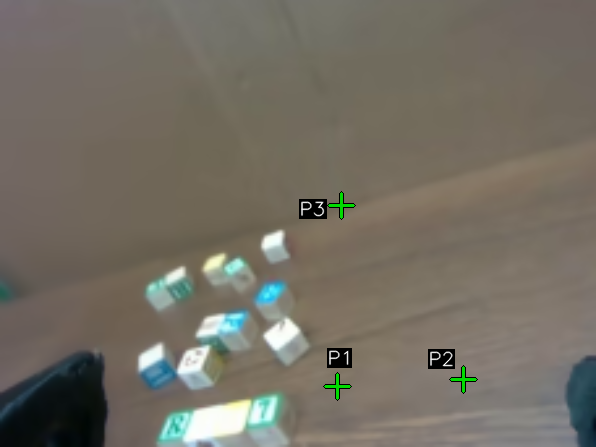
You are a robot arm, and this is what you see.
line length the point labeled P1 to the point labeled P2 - 114 mm
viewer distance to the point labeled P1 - 416 mm
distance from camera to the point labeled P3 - 702 mm
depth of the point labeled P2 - 358 mm
